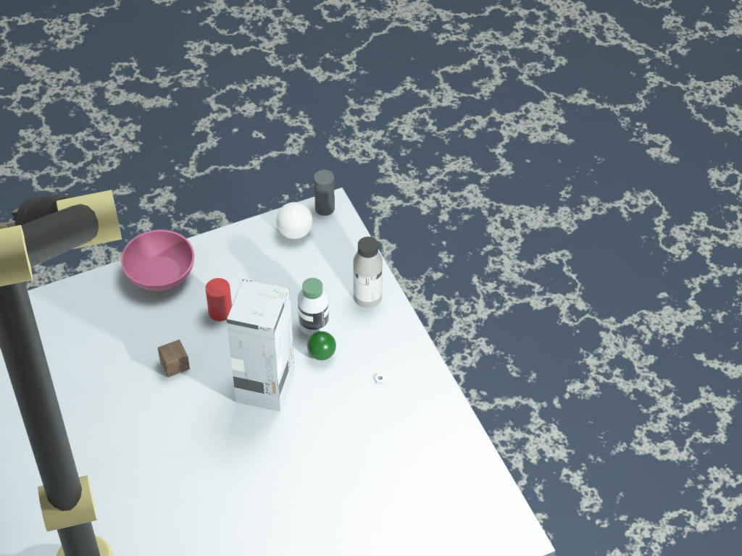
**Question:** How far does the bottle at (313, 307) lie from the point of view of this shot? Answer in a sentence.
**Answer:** The distance from the camera to the bottle at (313, 307) is 2.23 m.

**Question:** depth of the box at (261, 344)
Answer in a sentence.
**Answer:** From the viewpoint of this photo, the box at (261, 344) is 2.08 m away.

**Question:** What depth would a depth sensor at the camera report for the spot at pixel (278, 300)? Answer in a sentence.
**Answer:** The depth of the spot at pixel (278, 300) is 2.07 m.

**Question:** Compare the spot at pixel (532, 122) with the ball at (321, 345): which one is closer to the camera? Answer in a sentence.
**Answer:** Between the ball at (321, 345) and the spot at pixel (532, 122), the nearer to the camera turns out to be the ball at (321, 345).

